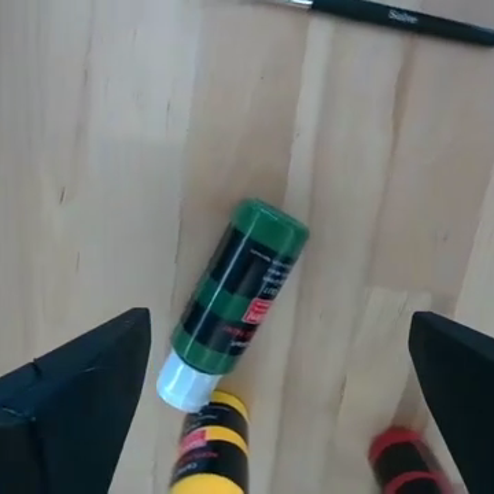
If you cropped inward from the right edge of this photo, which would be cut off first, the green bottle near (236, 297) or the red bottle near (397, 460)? The red bottle
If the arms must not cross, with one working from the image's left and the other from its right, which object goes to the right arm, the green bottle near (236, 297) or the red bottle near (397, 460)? The red bottle
